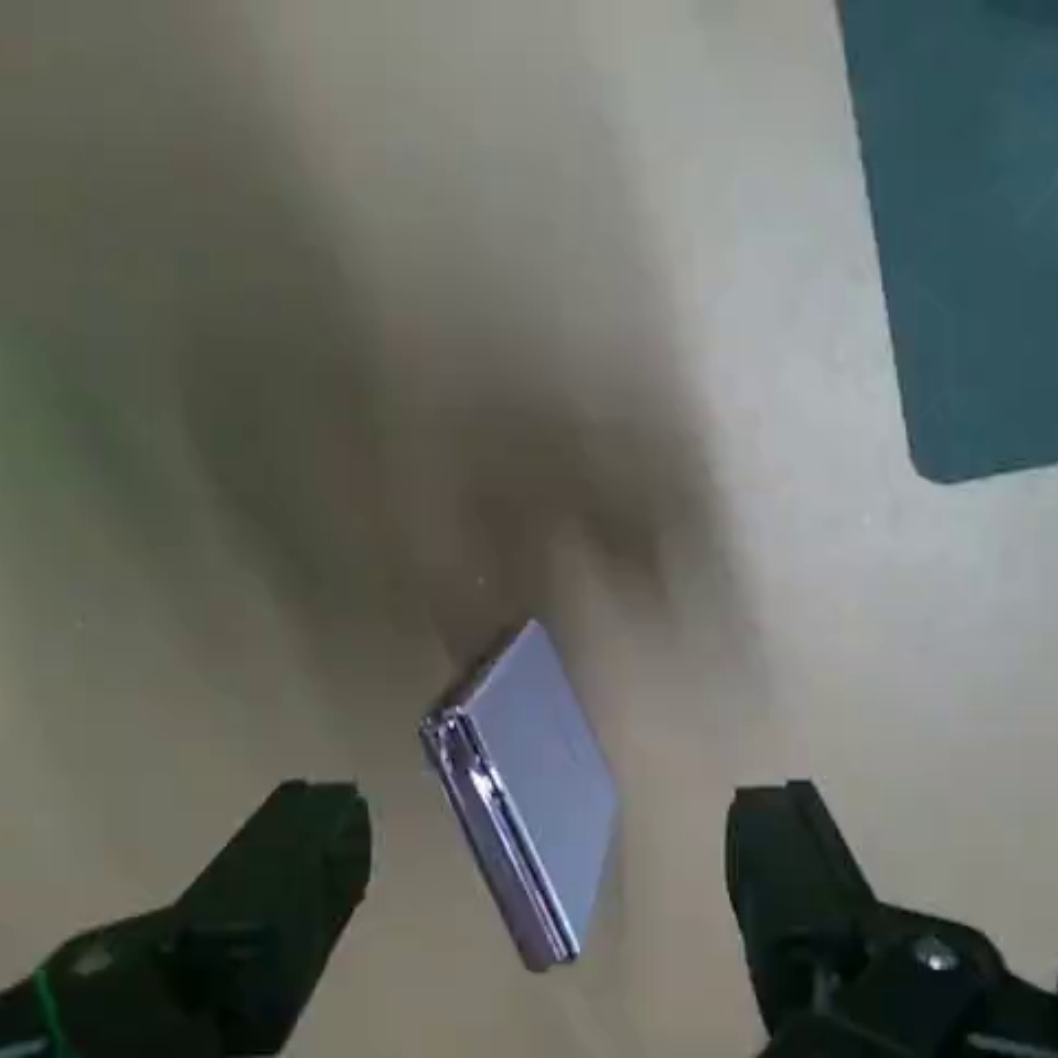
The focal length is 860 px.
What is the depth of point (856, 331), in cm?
26.0
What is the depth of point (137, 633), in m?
0.306
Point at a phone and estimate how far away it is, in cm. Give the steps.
Position in the image: (545, 750)
Opposite edges: (476, 669), (591, 919)
Size in pixels = sqrt((591 - 476)^2 + (919 - 669)^2) = 275 px
Real size: about 7.5 cm
Distance from the camera = focal length * real size / size in pixels = 860 * 7.5 / 275 = 23.5 cm
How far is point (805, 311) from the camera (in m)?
0.261
